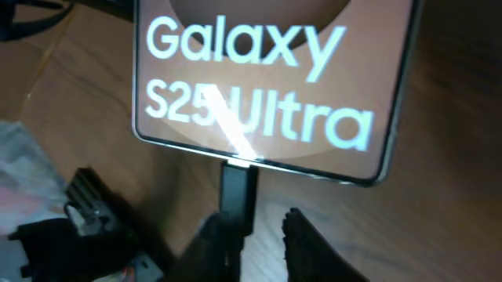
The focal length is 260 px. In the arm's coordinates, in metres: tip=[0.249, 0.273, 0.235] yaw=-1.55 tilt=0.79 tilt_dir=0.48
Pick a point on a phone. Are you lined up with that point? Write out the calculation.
Phone: at (269, 75)
Spot straight below the gripper: (331, 216)
Offset right in the picture: about 0.021 m (measured parallel to the ground, though from here the point appears left of the landing spot)
Offset up in the picture: about 0.045 m
Picture right, in the arm's axes = (cos(yaw), sin(yaw)) = (cos(-1.55), sin(-1.55)) = (0.021, -1.000)
Picture up, in the arm's axes = (-sin(yaw), cos(yaw)) = (1.000, 0.021)
Move = offset right * picture right + offset up * picture up = 0.021 * (0.021, -1.000) + 0.045 * (1.000, 0.021) = (0.045, -0.020) m
New position = tip + move = (0.249, 0.273) + (0.045, -0.020) = (0.294, 0.253) m
Distance to move = sqrt(0.045^2 + (-0.020)^2) = 0.049 m
Lined up (within 0.02 m)? 0.049 >= 0.02, so no
